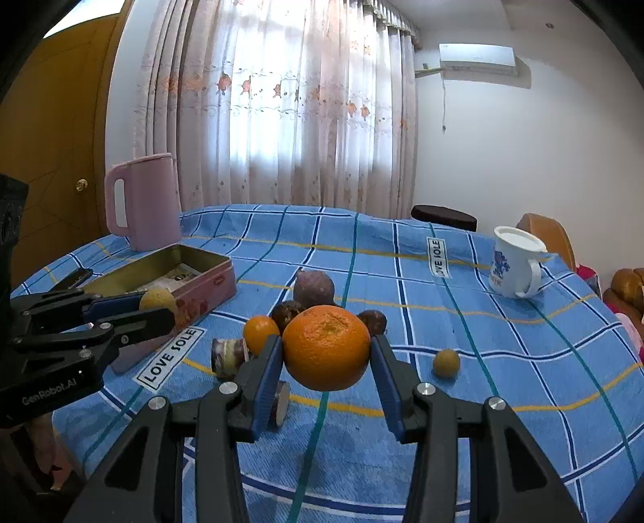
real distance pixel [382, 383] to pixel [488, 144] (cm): 260.3
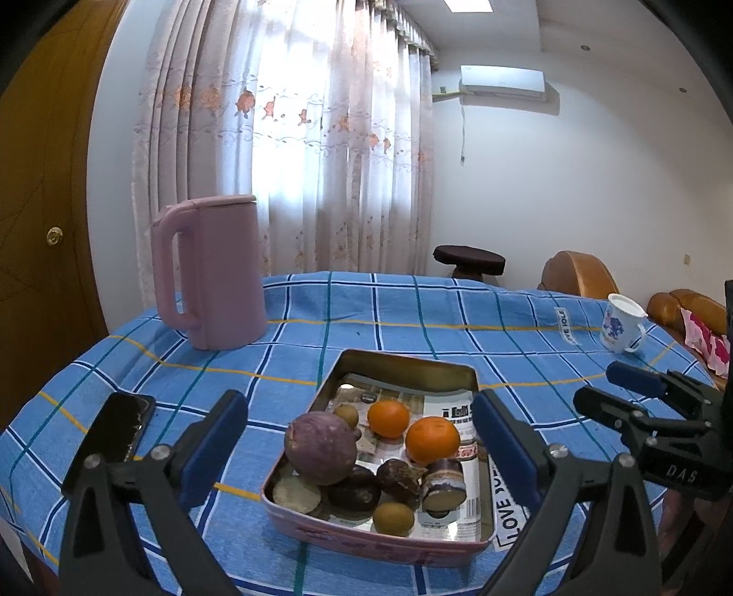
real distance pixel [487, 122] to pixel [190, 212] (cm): 274.0
